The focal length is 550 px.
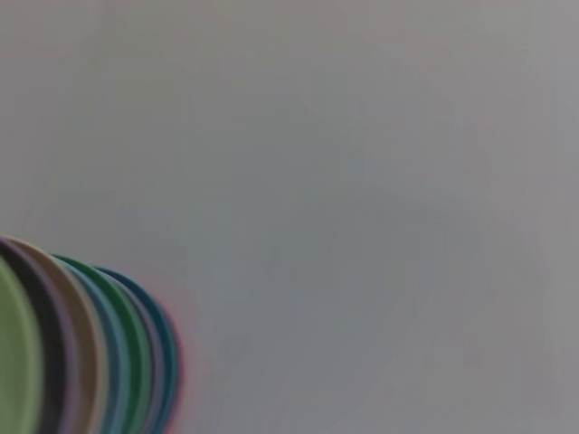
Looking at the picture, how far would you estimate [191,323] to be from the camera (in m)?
0.486

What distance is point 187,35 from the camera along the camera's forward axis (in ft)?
1.858

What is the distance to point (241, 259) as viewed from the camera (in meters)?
0.499

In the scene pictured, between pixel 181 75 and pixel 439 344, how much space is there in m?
0.356

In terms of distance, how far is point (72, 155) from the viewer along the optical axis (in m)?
0.554

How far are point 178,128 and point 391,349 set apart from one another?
11.44 inches

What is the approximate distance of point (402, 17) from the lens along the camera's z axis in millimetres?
530

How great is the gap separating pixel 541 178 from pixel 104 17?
18.24 inches

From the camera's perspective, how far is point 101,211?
53.2 centimetres

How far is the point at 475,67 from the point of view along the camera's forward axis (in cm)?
50.4

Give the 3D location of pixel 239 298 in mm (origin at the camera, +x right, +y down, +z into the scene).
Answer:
(-50, 72, 486)

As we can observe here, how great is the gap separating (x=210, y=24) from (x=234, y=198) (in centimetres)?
18.9

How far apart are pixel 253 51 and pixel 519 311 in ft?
1.129

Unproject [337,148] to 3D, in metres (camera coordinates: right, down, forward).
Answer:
(0.039, -0.065, 0.510)

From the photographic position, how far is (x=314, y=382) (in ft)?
1.501

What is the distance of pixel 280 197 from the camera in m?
0.508

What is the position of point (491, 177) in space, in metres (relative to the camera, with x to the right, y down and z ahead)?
(0.170, -0.035, 0.477)

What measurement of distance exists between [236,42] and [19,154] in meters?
0.249
